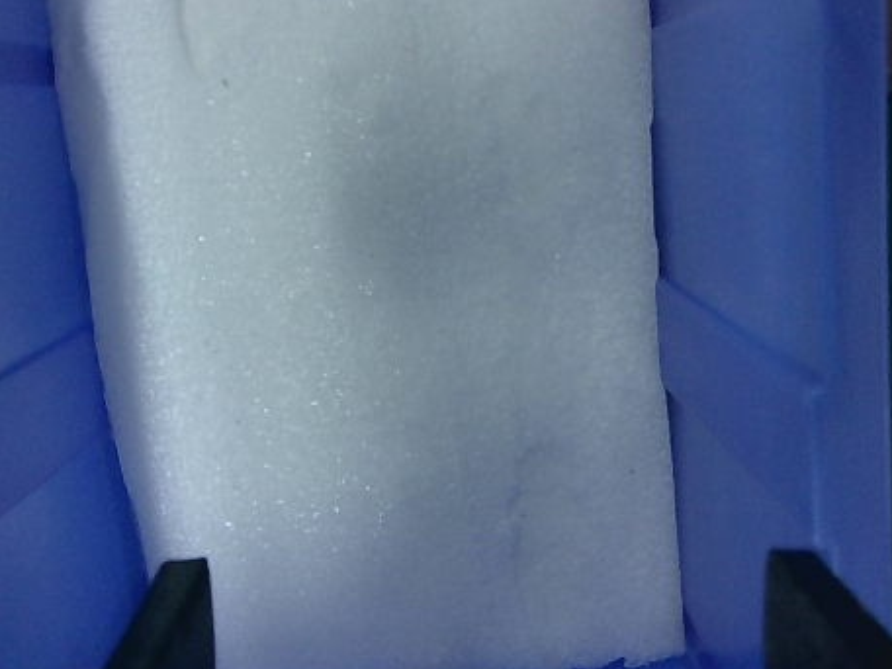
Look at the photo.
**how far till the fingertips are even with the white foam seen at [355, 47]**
The white foam seen at [355, 47] is 112 millimetres ahead.

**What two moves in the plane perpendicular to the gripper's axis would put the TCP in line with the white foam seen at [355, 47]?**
To line the gripper up with the white foam seen at [355, 47] in its own frame, it should move 29 millimetres left and 104 millimetres up.

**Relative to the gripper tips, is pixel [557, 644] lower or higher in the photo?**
In the photo, pixel [557, 644] appears lower than the gripper tips.

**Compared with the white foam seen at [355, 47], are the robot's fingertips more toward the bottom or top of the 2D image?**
The robot's fingertips are nearer the bottom of the 2D image than the white foam seen at [355, 47].

